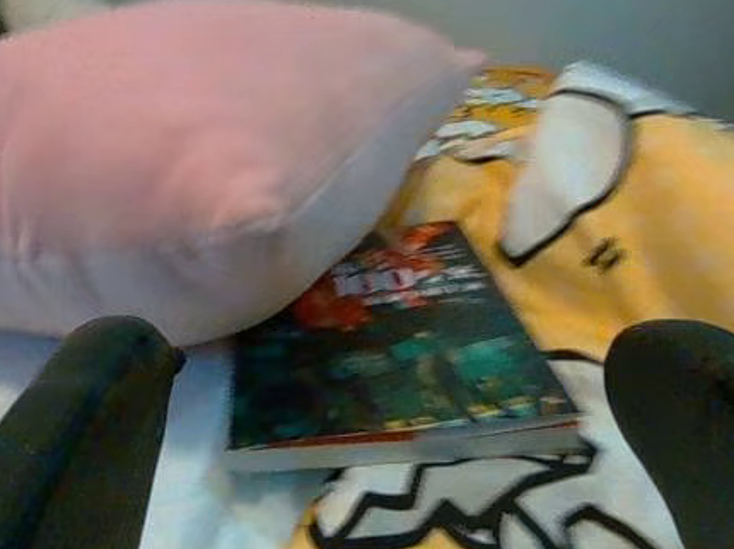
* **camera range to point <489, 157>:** 19.5 inches
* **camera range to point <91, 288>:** 9.6 inches
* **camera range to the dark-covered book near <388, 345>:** 12.6 inches
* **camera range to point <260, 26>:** 13.4 inches
